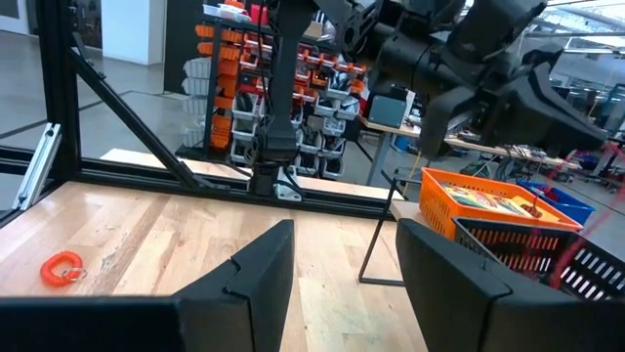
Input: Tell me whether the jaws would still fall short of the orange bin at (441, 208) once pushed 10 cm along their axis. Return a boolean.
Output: true
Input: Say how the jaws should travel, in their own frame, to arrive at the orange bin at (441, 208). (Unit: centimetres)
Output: right 13.4, then down 10.3, then forward 22.8
